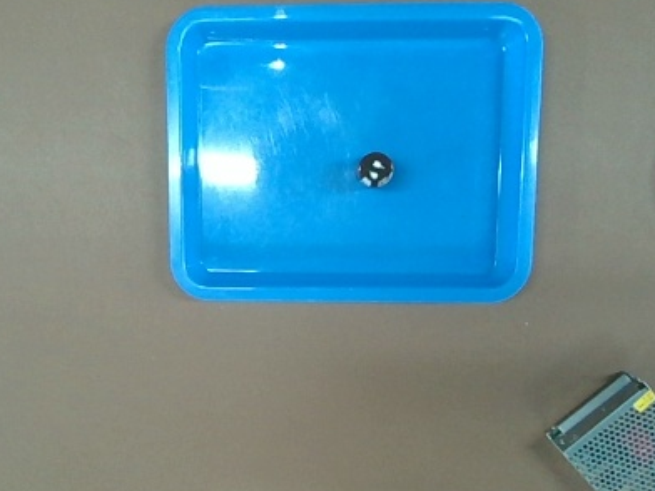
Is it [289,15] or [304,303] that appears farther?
[304,303]

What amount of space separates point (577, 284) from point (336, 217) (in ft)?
0.788

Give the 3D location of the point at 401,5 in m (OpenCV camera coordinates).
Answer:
(0.063, -0.208, 0.590)

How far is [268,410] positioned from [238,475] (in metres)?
0.076

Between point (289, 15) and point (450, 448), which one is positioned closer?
point (289, 15)

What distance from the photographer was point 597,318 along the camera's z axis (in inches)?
25.25

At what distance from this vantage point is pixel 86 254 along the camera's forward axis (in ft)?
2.041

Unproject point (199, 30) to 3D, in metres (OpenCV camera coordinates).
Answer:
(-0.116, -0.192, 0.592)

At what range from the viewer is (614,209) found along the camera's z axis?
2.085 feet

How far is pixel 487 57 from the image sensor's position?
622 millimetres

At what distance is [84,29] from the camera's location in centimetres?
61.0

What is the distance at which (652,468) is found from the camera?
2.018ft

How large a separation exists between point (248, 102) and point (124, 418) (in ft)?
1.101

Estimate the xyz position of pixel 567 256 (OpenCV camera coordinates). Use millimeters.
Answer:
(228, 12, 637)

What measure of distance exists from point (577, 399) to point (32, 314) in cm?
54.8

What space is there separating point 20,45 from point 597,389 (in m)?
0.648

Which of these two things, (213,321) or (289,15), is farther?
(213,321)

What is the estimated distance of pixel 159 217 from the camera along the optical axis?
622 mm

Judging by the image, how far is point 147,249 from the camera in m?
0.624

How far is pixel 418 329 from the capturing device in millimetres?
636

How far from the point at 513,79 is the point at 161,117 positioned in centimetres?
32.7
